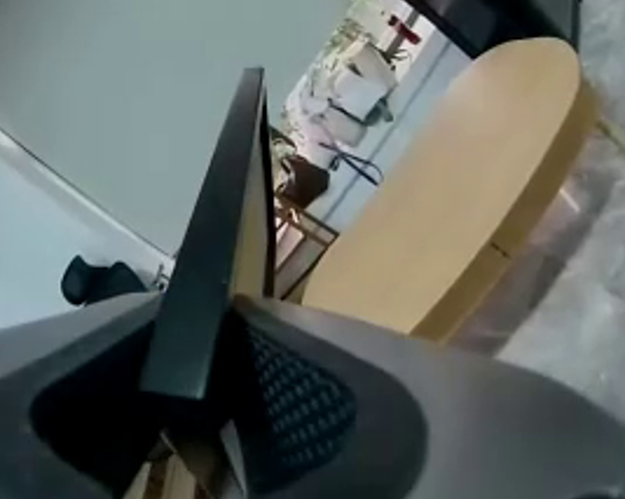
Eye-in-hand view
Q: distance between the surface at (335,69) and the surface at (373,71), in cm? 20.7 cm
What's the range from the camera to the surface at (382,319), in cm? 85.9 cm
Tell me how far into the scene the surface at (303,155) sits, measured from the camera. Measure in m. 1.717 m
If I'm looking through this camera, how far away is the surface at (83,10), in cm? 127.0 cm
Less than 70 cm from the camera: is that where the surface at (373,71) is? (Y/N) N
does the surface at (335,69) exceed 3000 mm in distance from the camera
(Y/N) N
